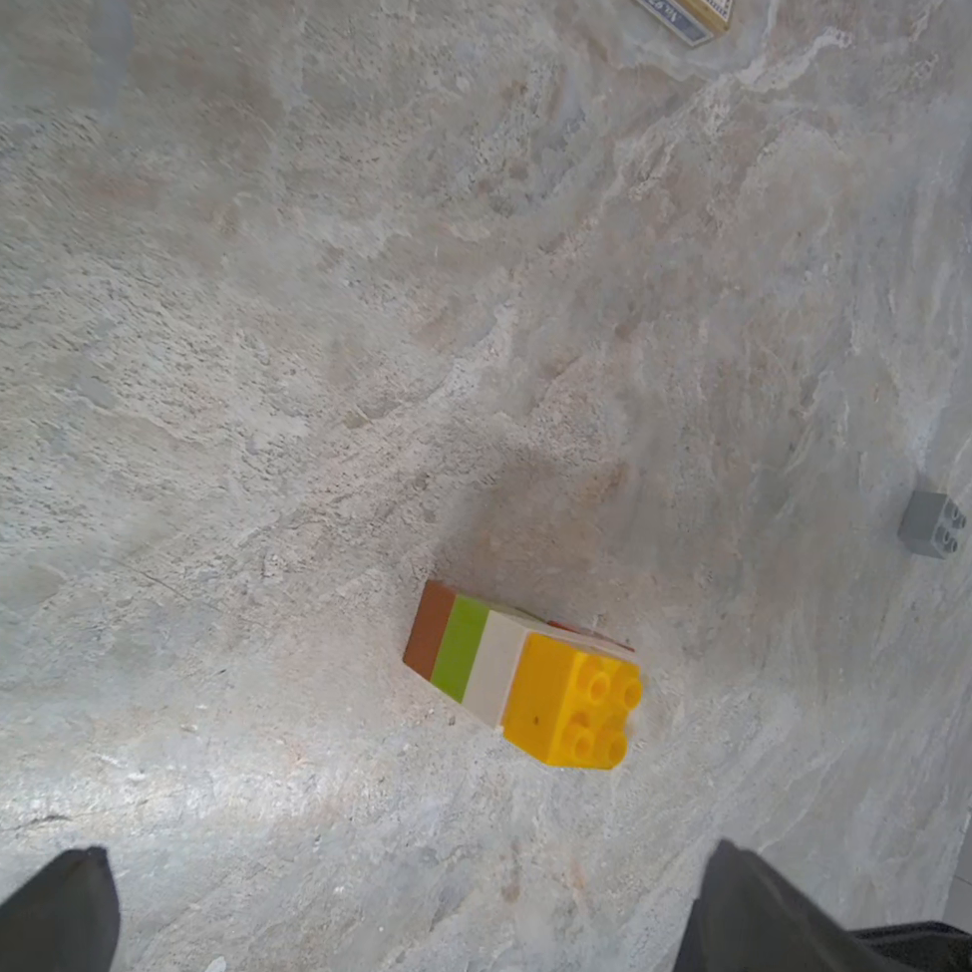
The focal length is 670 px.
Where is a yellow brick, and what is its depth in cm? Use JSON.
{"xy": [573, 691], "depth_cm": 18.5}
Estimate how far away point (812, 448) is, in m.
0.366
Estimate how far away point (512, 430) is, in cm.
25.7
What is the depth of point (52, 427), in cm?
17.7
